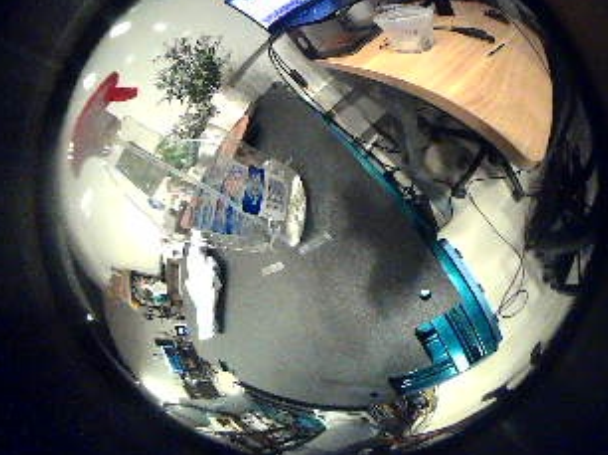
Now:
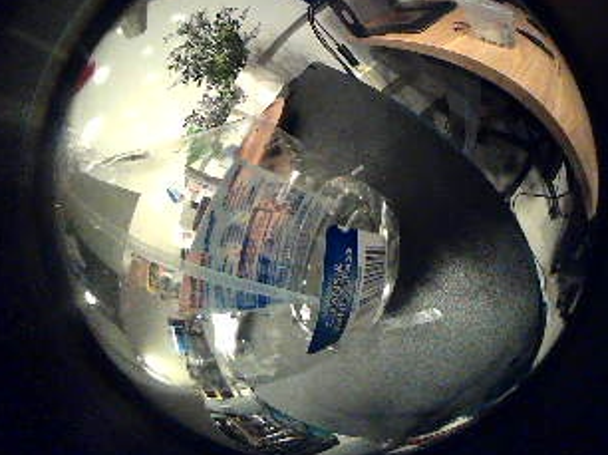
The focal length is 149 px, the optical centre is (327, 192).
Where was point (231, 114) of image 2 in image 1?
[207, 127]
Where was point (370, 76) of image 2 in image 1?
[323, 92]
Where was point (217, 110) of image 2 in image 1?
[195, 124]
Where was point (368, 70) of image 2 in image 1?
[323, 86]
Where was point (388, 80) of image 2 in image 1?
[343, 93]
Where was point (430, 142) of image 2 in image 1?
[327, 138]
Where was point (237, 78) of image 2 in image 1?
[212, 97]
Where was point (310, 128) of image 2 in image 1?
[267, 138]
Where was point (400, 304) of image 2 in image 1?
[308, 233]
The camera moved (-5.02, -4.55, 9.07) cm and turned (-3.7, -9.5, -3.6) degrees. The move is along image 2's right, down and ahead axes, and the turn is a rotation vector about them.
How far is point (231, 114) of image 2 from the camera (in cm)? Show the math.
In image 1: (207, 127)
Lens distortion: too large to triangulate
Estimated depth ≈ 37.9 cm
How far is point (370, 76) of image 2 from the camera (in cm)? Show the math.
In image 1: (323, 92)
Lens distortion: too large to triangulate
Estimated depth ≈ 53.9 cm
